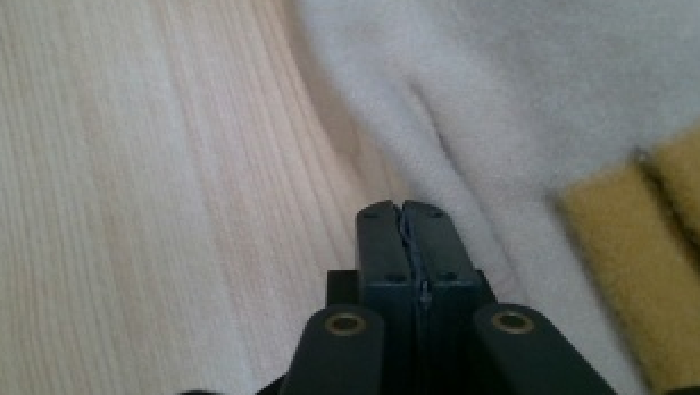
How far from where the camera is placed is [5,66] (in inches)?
5.48

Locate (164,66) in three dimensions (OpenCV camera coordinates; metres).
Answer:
(-0.049, -0.035, 0.132)

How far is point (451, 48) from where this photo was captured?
0.113 metres

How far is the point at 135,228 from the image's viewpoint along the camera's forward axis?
12.5 cm

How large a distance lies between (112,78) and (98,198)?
1.30 inches

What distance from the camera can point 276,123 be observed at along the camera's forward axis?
0.125 m

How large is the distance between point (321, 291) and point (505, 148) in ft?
0.173

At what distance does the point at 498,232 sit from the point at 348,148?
1.73 inches

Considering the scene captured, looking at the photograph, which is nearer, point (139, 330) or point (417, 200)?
point (417, 200)

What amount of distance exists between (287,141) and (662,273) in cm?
8.7

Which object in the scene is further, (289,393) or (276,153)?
(276,153)

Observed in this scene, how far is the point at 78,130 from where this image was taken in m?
0.132

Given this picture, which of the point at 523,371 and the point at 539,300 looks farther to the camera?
the point at 539,300

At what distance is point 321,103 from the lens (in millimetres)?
125

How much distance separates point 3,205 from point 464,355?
125 mm

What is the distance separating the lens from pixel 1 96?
0.138m

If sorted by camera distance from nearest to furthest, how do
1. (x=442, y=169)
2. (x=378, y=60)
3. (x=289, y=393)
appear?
1. (x=289, y=393)
2. (x=442, y=169)
3. (x=378, y=60)

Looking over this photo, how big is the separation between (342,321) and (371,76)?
6.7cm

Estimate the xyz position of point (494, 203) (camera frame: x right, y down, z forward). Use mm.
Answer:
(28, 1, 96)

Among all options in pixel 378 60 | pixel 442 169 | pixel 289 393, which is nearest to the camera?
pixel 289 393

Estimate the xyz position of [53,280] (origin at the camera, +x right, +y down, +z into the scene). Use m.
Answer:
(-0.075, 0.021, 0.125)

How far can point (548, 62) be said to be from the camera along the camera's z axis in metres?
0.103

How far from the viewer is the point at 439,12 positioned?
11.5cm
